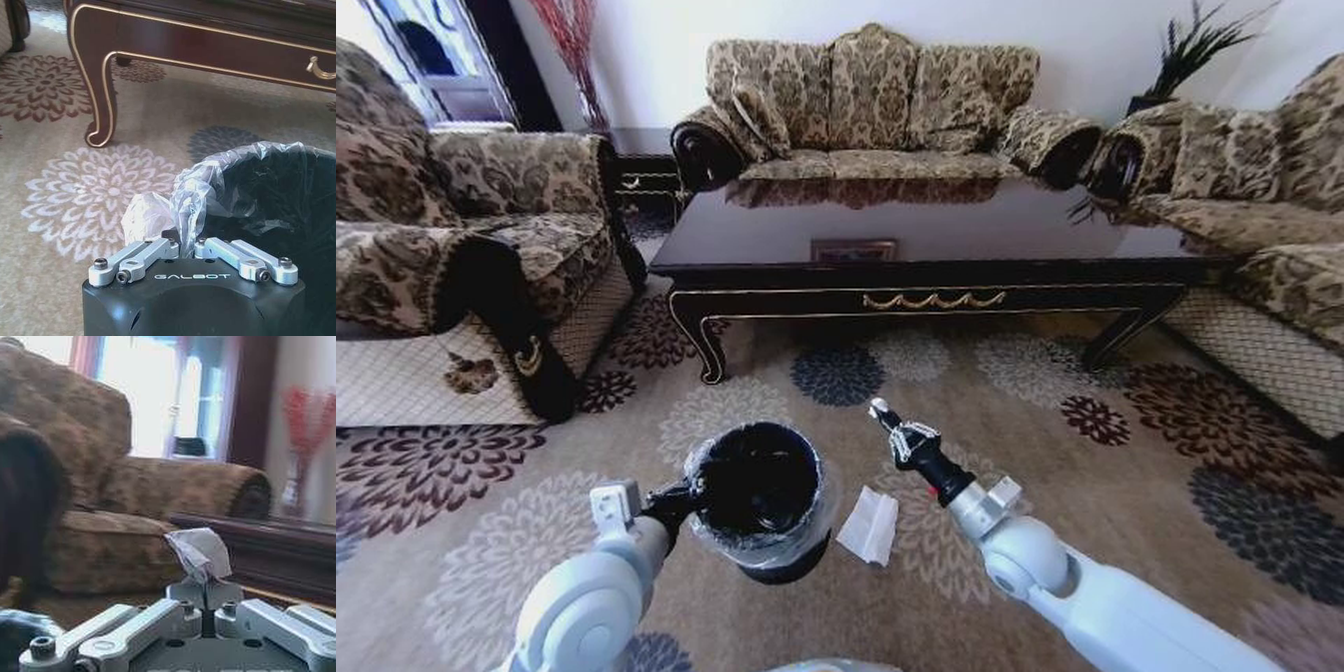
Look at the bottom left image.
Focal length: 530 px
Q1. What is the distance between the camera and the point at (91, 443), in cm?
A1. about 180.9 centimetres

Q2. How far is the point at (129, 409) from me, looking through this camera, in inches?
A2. about 81.2 inches

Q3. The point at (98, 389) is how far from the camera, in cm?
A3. about 196.7 centimetres

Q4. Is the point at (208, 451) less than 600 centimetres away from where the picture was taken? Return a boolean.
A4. true

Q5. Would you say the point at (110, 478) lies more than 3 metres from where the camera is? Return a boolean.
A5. false

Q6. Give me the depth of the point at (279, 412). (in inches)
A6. about 123.3 inches

